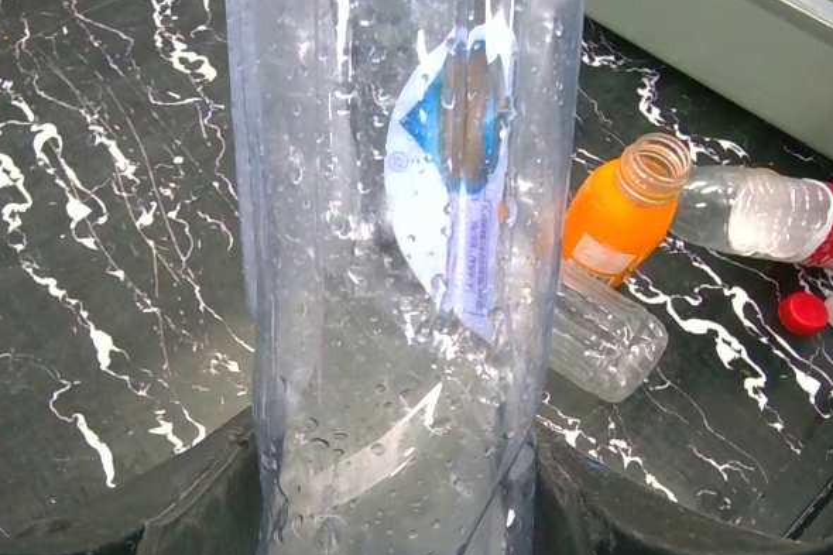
Prompt: How much is the width of the red cap (meters)? Use a full sentence.
Response: The breadth of the red cap is about 0.034 metres.

Prompt: Tell me the distance between the camera and the red cap. Use meters. Use a full sentence.
Response: The red cap is at a depth of 0.446 metres.

